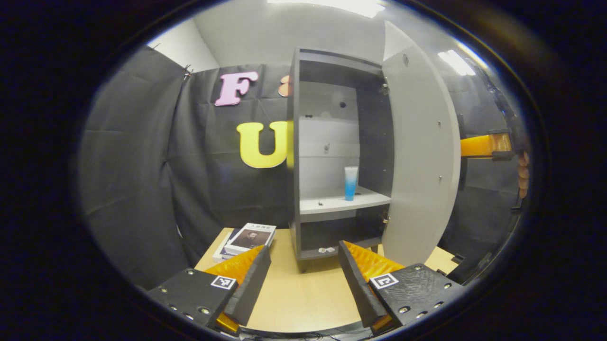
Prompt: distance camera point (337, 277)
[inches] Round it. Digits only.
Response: 17

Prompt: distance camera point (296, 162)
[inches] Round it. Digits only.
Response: 15

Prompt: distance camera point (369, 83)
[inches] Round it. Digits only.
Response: 21

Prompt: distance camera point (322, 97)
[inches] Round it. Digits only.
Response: 26

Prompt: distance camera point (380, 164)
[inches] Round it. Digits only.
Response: 22

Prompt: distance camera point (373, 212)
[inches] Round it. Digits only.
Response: 22

